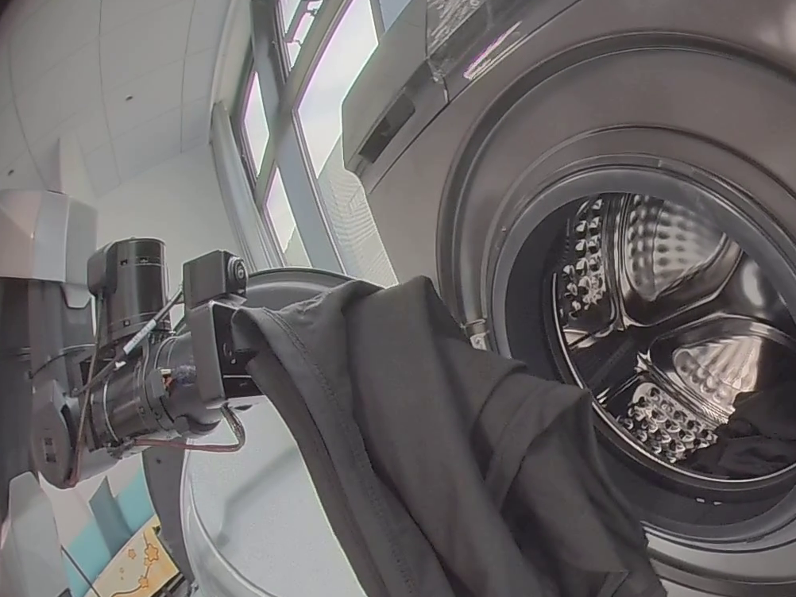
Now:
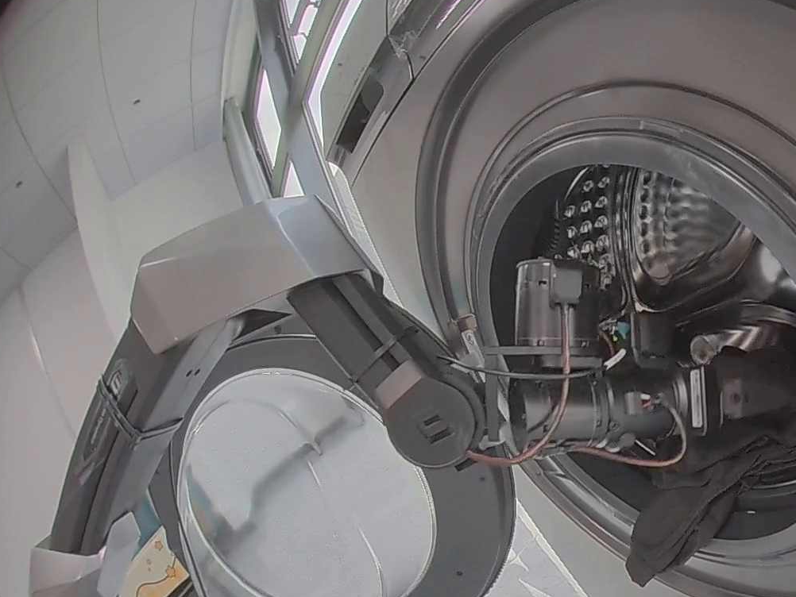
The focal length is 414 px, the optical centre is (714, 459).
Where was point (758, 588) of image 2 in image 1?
[743, 573]
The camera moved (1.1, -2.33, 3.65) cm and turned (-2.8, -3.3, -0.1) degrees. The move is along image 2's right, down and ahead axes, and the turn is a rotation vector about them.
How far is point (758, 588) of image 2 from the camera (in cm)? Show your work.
Match in image 1: (743, 573)
Lens distortion: small
Corrected for the turn = (743, 573) rotated by (2.8, 3.3, 0.1) degrees = (766, 552)
Parallax in y = 552 - 588 = -36 px
Pixels from centre = 552 - 459 = 93 px
Depth = (focal length * move down - pixels from centre * move ahead) / parallax = (414 * (-2.33) - 93 * 3.65) / (-36) = (-964.62 - 339.45) / (-36) = -1304.07 / (-36) = 36.2 cm
